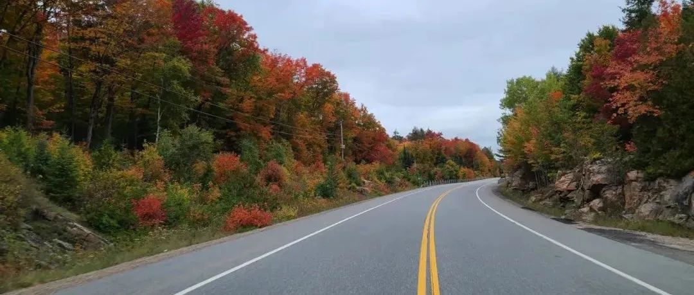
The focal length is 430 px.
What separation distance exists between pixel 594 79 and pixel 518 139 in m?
14.0

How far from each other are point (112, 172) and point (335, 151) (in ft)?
150

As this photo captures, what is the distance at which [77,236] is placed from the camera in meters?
14.3

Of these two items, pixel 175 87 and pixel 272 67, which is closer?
pixel 175 87

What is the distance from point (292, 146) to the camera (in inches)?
2009

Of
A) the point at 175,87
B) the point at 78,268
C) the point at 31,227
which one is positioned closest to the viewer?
the point at 78,268

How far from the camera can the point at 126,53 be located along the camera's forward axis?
2861 cm

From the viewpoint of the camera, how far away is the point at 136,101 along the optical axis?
33.7 meters

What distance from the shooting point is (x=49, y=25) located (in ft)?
81.7

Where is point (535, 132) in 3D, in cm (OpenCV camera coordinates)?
(1565, -128, 3575)

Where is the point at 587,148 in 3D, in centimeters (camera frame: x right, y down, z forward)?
(1521, 4, 2722)

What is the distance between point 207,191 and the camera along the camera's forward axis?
26.0 meters

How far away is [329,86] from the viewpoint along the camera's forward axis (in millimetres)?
58594

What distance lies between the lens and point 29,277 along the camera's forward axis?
8188mm

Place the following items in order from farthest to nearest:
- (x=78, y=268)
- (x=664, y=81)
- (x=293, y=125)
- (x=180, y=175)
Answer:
(x=293, y=125)
(x=180, y=175)
(x=664, y=81)
(x=78, y=268)

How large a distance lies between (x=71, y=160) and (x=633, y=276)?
61.3 feet

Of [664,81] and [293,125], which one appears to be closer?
[664,81]

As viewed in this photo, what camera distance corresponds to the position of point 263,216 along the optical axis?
774 inches

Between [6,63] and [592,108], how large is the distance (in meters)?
39.2

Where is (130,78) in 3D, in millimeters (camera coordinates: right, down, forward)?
(-15246, -4834, 30281)

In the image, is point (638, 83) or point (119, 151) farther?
point (119, 151)

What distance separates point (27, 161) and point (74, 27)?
13.2m

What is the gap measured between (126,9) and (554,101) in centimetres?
3391
